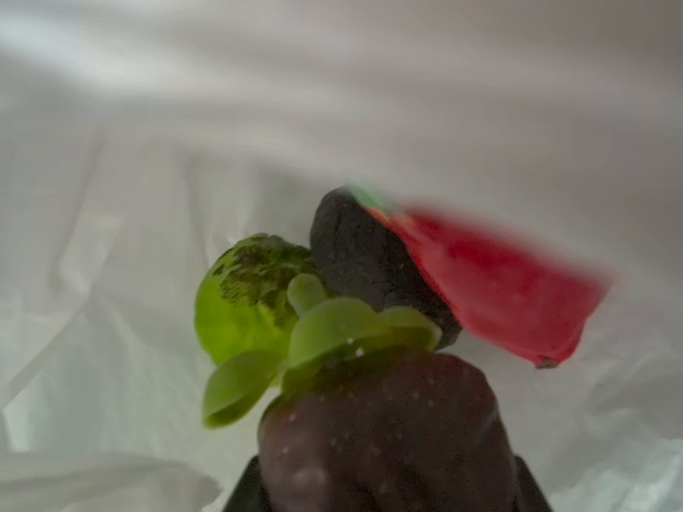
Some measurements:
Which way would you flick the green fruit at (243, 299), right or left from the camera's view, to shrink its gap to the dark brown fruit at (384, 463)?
right

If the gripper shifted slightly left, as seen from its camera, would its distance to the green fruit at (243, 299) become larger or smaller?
smaller

